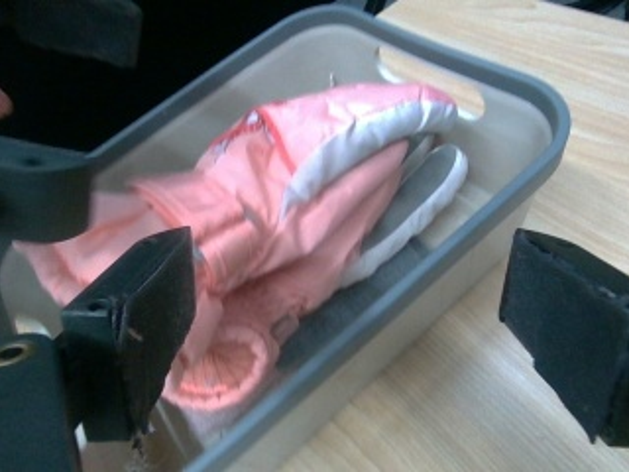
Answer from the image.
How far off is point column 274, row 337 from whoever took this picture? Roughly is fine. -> 7in
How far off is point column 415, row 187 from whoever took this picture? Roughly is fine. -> 9in
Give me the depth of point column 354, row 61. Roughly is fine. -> 11in
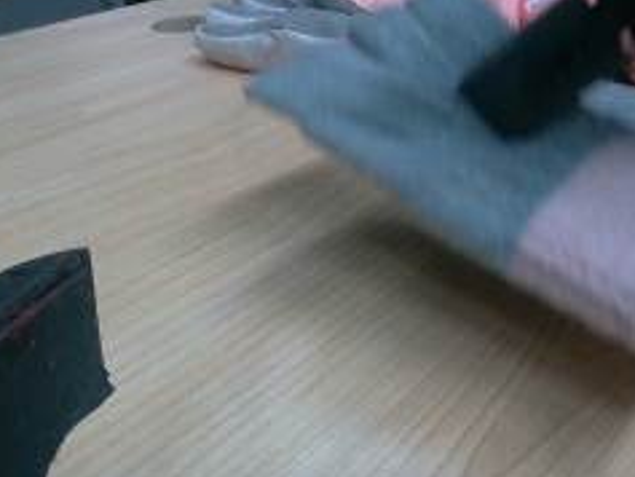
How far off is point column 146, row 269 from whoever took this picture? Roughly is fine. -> 8in
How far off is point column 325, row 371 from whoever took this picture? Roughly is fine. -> 7in
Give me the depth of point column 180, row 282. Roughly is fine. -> 8in
